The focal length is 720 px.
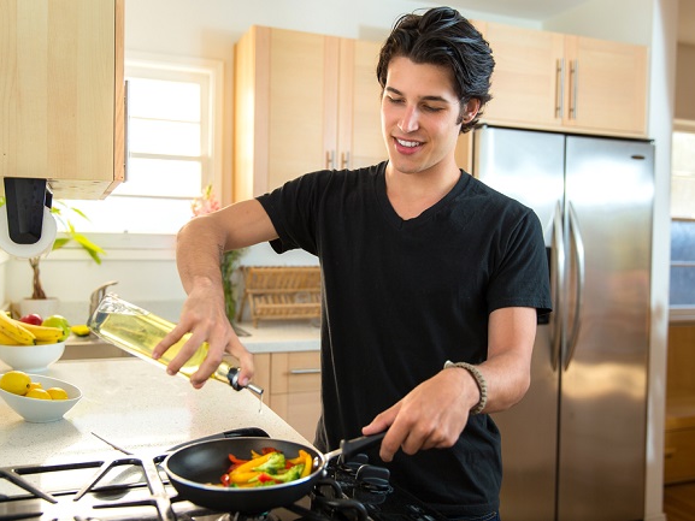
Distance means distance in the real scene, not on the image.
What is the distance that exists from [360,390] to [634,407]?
2416 millimetres

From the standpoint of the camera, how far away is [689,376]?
439cm

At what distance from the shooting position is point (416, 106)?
1.34 m

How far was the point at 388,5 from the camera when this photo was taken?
3719 millimetres

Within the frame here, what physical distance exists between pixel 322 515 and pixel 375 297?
571mm

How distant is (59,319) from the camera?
7.39ft

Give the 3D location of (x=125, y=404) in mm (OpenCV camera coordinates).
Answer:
(-528, 344, 1709)

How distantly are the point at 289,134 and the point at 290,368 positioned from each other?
3.35ft

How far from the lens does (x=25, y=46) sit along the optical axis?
1217 mm

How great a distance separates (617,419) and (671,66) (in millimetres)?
1722

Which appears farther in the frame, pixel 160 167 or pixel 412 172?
pixel 160 167

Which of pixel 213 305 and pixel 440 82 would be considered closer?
pixel 213 305

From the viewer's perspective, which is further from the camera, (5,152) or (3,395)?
(3,395)

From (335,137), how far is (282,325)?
2.91 ft

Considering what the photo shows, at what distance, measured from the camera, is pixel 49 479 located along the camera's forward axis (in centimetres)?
117

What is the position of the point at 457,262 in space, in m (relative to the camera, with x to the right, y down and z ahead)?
(0.21, 0.00, 1.38)

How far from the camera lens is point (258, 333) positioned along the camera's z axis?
10.0 feet

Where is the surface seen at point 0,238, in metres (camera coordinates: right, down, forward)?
(-0.71, -0.04, 1.46)

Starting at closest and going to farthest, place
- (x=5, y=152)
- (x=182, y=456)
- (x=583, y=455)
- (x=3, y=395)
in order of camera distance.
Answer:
(x=182, y=456) → (x=5, y=152) → (x=3, y=395) → (x=583, y=455)

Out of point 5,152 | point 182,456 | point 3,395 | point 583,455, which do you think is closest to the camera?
point 182,456

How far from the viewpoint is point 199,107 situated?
3.54 meters

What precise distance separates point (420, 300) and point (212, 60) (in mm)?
2436

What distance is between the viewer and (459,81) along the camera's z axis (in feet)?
4.42
